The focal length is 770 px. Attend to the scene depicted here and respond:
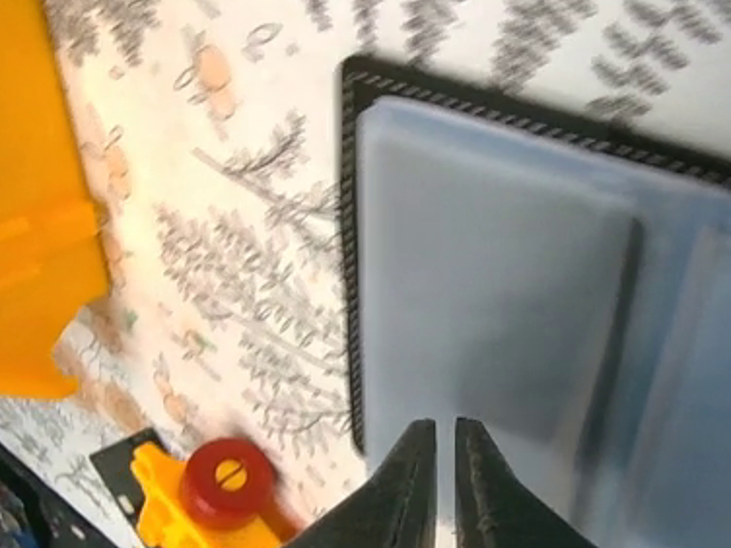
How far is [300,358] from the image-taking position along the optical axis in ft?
0.686

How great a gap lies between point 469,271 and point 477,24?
4.3 centimetres

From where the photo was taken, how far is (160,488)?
0.245 meters

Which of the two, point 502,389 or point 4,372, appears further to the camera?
point 4,372

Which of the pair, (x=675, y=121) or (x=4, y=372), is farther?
(x=4, y=372)

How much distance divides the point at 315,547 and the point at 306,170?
0.107 meters

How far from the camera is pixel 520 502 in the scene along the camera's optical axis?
0.317ft

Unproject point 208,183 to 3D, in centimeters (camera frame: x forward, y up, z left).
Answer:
(20.5, 2.3, 4.0)

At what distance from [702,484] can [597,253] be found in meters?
0.042

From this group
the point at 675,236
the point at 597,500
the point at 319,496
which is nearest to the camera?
the point at 675,236

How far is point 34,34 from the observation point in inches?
8.77

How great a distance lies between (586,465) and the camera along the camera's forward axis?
0.141m

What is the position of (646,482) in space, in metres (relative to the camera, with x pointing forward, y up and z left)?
(0.126, -0.036, -0.049)

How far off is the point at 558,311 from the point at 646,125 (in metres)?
0.034

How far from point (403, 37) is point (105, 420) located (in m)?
0.240

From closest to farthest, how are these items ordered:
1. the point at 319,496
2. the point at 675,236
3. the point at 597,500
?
the point at 675,236 < the point at 597,500 < the point at 319,496

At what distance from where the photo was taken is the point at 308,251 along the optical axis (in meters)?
0.188

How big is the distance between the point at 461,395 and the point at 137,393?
17.4 centimetres

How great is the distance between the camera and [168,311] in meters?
0.249

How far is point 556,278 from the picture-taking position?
129 millimetres

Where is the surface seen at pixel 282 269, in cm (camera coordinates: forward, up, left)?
(19.8, 0.1, 2.0)

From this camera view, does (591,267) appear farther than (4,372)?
No

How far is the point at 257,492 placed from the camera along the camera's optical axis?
23.7 centimetres
